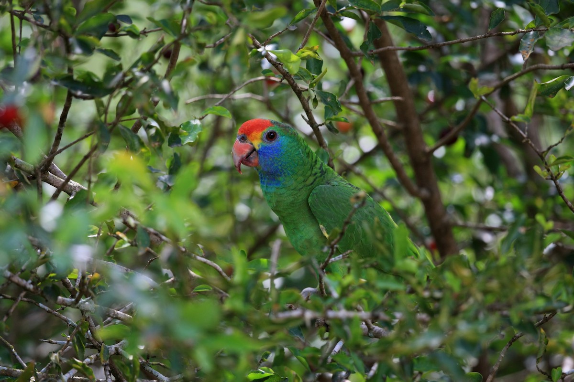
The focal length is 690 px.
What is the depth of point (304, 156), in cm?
107.6
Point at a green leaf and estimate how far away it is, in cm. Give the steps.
Pixel: (84, 85)
Edge pixels: (55, 79), (112, 90)
Size in the image = sqrt((112 - 55)^2 + (90 - 79)^2) = 58 px
Real size: about 6.2 cm
Depth = focal length * real size / size in the image = 690 * 6.2 / 58 = 73.8 cm
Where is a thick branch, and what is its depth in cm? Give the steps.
Pixel: (415, 145)
Edge pixels: (378, 19), (448, 253)
Size in the image = sqrt((448 - 378)^2 + (253 - 19)^2) = 244 px
Real size: about 44.6 cm
Depth = focal length * real size / size in the image = 690 * 44.6 / 244 = 126.1 cm
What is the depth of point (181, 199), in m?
0.62
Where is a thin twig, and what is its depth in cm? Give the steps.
Pixel: (453, 42)
Edge pixels: (353, 54), (547, 28)
Size in the image = sqrt((547 - 353)^2 + (54 - 28)^2) = 196 px
Real size: about 25.8 cm
Depth = focal length * real size / size in the image = 690 * 25.8 / 196 = 90.8 cm
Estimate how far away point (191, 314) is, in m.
0.61
